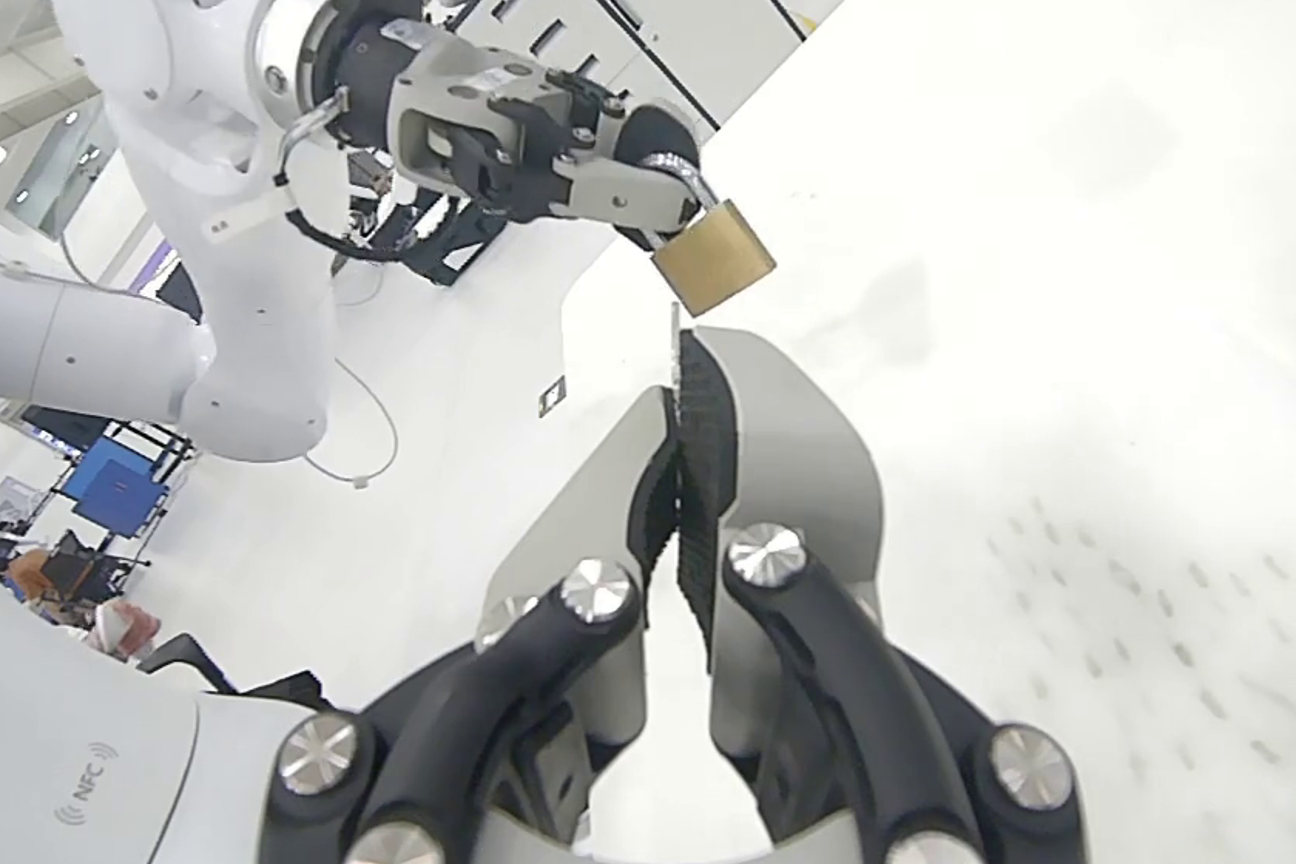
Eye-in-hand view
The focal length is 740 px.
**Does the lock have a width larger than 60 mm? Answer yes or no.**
No.

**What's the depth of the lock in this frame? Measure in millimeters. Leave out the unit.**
285

